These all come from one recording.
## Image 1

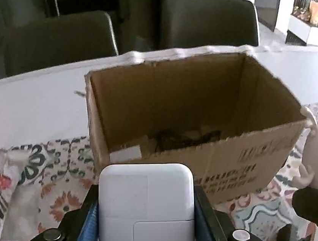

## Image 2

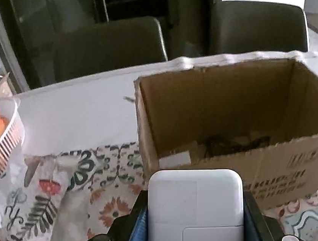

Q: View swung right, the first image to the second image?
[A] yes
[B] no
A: [B]
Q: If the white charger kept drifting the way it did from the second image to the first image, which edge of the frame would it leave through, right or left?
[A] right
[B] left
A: [B]
